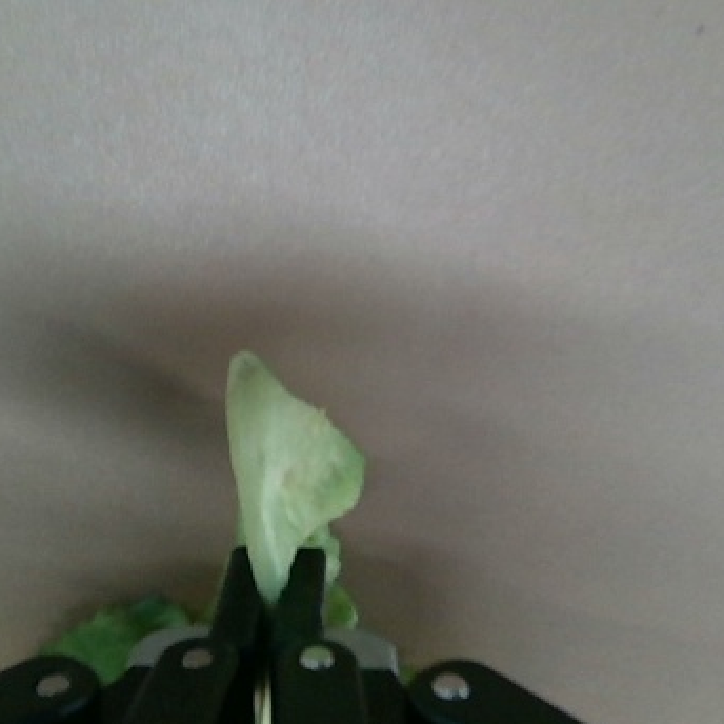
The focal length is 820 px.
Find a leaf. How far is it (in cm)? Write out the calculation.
Pixel: (291, 459)
Opposite edges: (235, 478), (365, 467)
Apparent size = √((365 - 235)² + (478 - 467)²) = 130 px
Physical size ≈ 2.5 cm
Distance = focal length × physical size / apparent size = 820 × 2.5 / 130 = 15.8 cm
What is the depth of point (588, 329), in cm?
17.4
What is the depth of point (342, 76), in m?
0.165
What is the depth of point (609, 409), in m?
0.177
